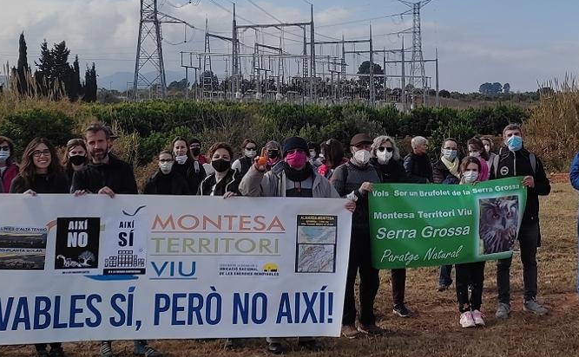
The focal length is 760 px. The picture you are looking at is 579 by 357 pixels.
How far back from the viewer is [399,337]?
666cm

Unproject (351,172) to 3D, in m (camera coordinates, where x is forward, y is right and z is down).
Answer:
(6.76, 0.55, -0.05)

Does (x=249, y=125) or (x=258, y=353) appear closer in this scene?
(x=258, y=353)

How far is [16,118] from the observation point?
16309mm

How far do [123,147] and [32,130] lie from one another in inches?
111

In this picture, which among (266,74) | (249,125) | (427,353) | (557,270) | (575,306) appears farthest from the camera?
(266,74)

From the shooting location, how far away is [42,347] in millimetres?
6085

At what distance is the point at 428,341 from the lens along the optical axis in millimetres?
6501

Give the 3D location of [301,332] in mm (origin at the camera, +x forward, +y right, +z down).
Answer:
(6179, 102, 1234)

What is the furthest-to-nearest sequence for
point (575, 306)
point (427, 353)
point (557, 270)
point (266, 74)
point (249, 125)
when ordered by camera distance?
1. point (266, 74)
2. point (249, 125)
3. point (557, 270)
4. point (575, 306)
5. point (427, 353)

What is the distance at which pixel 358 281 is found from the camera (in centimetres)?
913

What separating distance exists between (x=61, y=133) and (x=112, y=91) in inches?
2078

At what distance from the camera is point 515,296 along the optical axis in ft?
26.7

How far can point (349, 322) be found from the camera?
6824mm

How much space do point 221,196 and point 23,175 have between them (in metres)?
1.58

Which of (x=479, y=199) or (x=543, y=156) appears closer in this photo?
(x=479, y=199)

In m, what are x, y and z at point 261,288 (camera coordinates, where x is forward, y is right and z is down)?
(6.19, -0.22, 0.88)

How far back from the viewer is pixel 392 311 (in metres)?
7.62

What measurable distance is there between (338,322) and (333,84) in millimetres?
40642

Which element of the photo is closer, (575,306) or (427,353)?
(427,353)

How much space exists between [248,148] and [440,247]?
526cm

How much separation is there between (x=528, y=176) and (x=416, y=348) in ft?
6.77

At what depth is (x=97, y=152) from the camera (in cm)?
625
